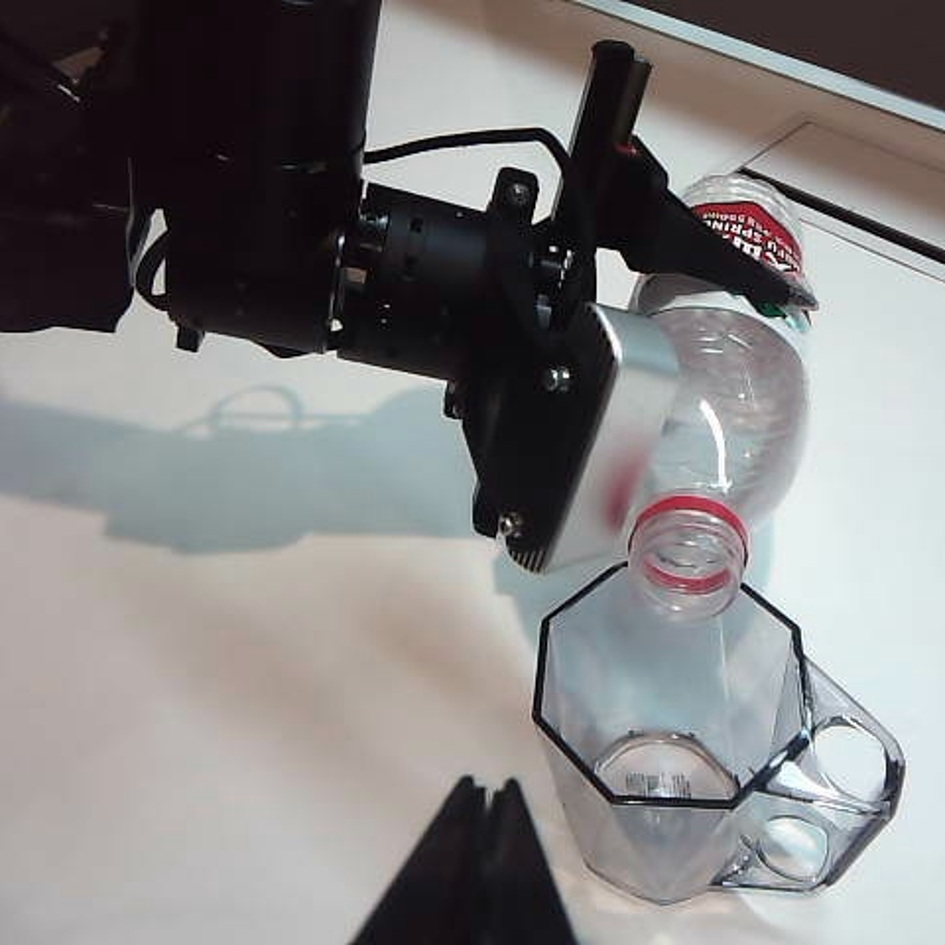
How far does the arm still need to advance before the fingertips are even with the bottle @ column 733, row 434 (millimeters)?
160 millimeters
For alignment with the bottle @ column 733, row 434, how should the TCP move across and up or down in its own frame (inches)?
2.0 inches to the right; 1.7 inches down
